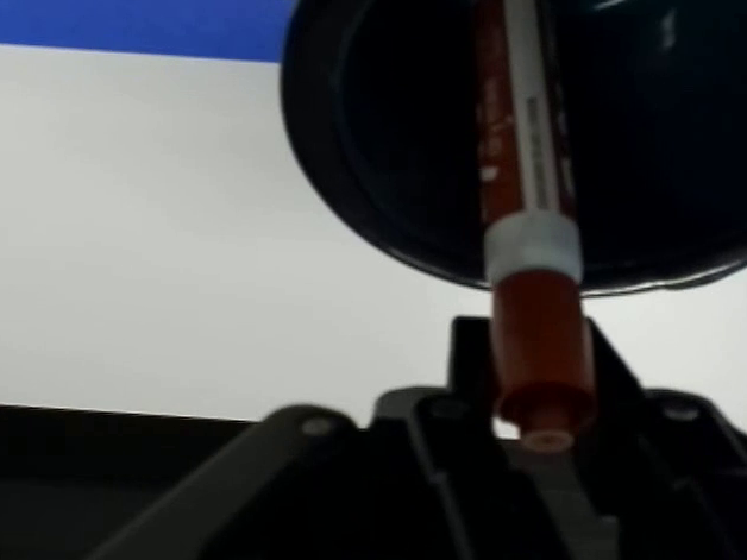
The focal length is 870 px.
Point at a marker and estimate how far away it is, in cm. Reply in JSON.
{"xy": [522, 109], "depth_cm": 15.5}
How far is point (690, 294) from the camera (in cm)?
32.5
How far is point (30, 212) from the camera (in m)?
0.31
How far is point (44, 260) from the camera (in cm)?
33.5
